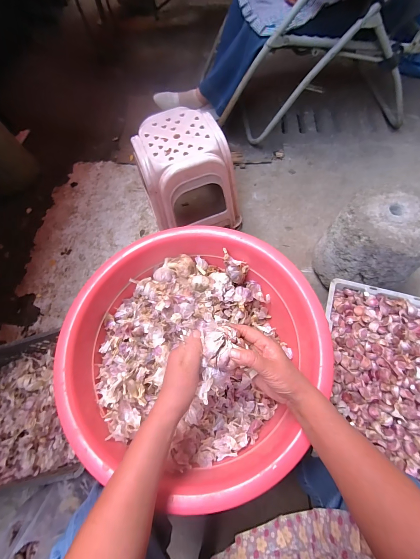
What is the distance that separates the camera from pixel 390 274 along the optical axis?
2.437 ft

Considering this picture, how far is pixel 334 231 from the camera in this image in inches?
32.08

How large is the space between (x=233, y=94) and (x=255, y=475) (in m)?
1.299

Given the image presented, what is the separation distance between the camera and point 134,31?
209.4 cm

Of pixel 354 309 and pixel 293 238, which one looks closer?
pixel 354 309

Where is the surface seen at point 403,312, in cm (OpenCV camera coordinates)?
(54.0, 9.2, 71.8)

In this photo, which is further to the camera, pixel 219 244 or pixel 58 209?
pixel 58 209

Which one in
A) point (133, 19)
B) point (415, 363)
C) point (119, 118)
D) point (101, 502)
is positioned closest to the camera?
point (101, 502)

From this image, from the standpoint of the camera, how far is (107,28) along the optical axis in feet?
6.669

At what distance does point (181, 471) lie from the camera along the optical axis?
406mm

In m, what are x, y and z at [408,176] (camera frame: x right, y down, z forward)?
(0.854, -0.446, 1.107)

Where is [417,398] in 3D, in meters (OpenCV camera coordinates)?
(0.512, 0.293, 0.634)

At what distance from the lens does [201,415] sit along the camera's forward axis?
0.484 metres

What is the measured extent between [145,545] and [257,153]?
4.348ft

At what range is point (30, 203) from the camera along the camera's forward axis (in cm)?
120.6

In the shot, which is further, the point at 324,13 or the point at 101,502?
the point at 324,13

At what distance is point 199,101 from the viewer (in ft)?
3.986

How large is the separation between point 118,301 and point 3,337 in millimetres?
664

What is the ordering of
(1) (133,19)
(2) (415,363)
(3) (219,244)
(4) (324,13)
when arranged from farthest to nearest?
(1) (133,19)
(4) (324,13)
(2) (415,363)
(3) (219,244)

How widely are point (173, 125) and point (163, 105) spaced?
49.1 cm

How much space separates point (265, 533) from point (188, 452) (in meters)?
0.224

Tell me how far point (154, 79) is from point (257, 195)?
102.9 centimetres

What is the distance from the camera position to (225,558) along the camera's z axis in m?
0.482
